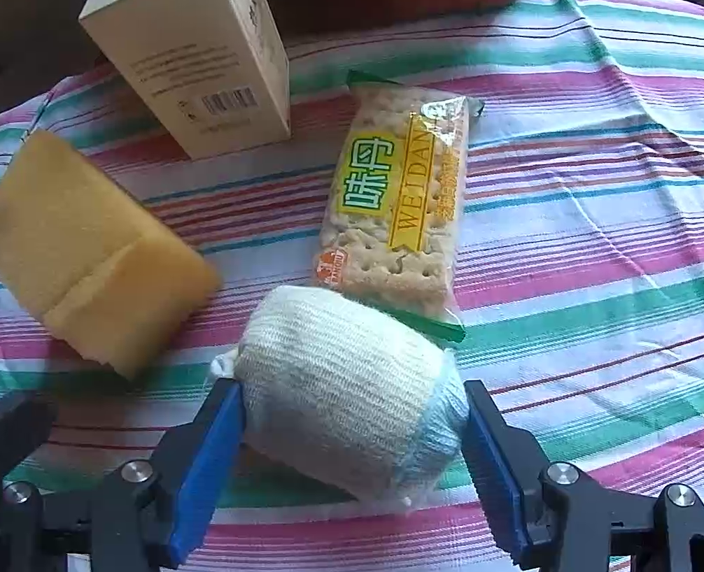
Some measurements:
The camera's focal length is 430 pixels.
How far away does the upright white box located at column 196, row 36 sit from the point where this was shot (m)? 0.118m.
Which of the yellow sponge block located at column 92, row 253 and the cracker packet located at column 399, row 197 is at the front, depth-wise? The yellow sponge block.
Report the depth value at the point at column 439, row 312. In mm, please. 144mm.
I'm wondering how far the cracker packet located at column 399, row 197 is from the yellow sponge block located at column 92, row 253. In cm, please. 10.2cm.
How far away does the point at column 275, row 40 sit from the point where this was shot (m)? 0.165m.
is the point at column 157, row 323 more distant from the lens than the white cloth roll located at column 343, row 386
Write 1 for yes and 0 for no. 1
